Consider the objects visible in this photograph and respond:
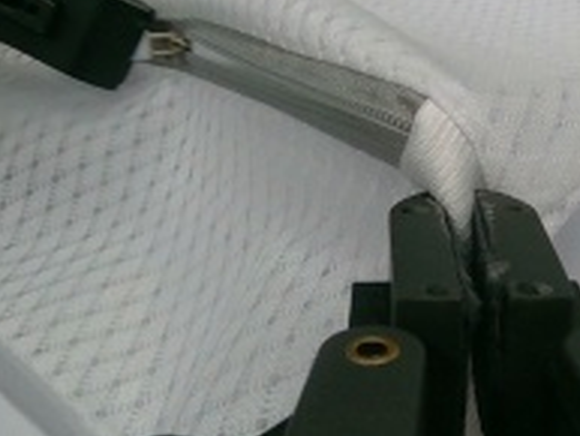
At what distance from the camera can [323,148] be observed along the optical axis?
0.581 ft

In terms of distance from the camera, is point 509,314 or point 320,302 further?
point 320,302

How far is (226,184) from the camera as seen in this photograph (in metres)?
0.190

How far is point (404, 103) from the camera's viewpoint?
0.139m

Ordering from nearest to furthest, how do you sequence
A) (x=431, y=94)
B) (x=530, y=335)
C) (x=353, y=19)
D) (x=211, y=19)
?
(x=530, y=335), (x=431, y=94), (x=353, y=19), (x=211, y=19)

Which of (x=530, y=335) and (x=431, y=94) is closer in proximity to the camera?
(x=530, y=335)

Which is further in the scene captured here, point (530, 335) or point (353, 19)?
point (353, 19)

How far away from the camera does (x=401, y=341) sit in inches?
2.78

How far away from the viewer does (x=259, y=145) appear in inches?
7.38

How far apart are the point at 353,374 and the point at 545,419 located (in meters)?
0.026

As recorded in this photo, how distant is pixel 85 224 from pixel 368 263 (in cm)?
8.7

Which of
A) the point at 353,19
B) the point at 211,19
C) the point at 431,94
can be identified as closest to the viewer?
the point at 431,94

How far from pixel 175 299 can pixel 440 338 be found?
0.113m

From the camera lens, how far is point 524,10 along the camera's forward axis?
0.821 ft

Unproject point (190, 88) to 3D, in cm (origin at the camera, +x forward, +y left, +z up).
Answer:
(20.0, 2.7, 3.8)

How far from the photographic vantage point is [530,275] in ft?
0.254

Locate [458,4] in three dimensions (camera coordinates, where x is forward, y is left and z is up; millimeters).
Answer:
(260, -69, 87)

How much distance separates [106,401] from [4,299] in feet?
0.164

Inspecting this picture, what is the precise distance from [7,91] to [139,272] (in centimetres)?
8.0

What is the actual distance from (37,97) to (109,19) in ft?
0.221

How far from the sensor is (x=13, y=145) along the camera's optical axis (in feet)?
0.713

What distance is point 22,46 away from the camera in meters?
0.165

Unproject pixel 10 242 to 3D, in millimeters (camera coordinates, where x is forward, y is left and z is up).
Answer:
(203, 77, -7)
